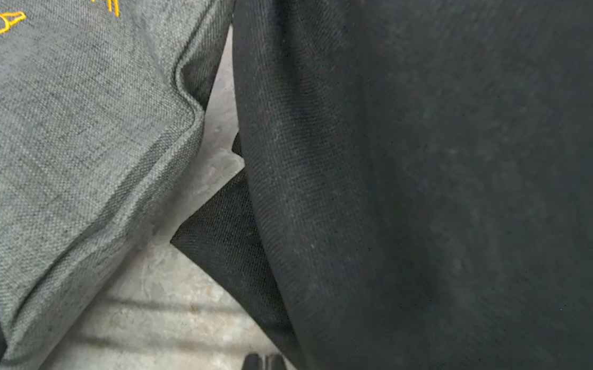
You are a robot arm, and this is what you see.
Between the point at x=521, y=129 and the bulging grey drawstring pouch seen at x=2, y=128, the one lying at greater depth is the bulging grey drawstring pouch seen at x=2, y=128.
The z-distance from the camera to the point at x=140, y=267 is 17.6 cm.
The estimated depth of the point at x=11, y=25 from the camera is 15.4 cm.
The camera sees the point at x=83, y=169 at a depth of 13.2 cm.
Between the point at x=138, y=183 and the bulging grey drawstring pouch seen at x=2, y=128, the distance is 5.7 cm.
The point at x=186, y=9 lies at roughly 14.0 cm from the camera.
